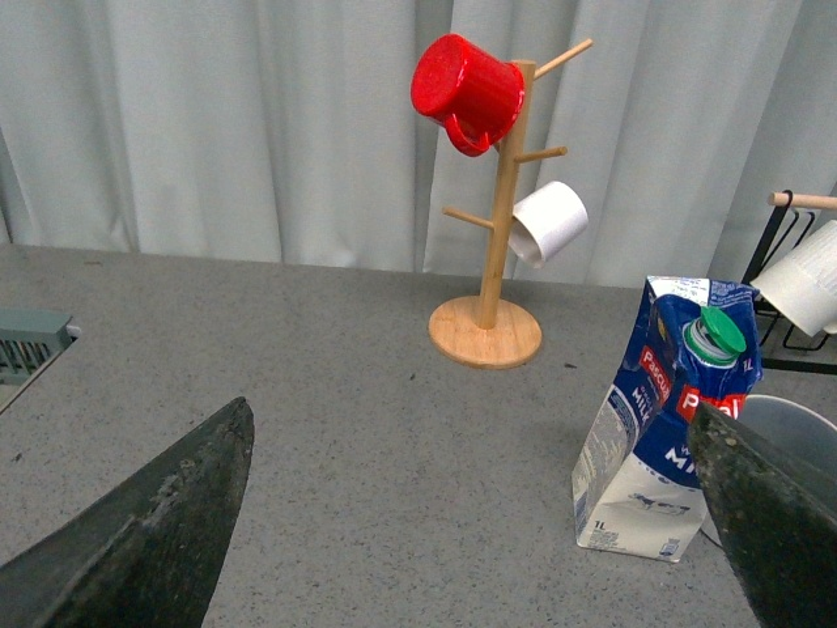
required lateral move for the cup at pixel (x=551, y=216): right
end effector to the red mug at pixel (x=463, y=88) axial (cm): 35.5
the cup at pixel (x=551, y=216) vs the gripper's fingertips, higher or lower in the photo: higher
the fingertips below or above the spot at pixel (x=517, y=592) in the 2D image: above
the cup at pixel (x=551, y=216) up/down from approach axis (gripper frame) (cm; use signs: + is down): 10.0
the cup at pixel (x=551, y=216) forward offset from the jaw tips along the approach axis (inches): 16.5
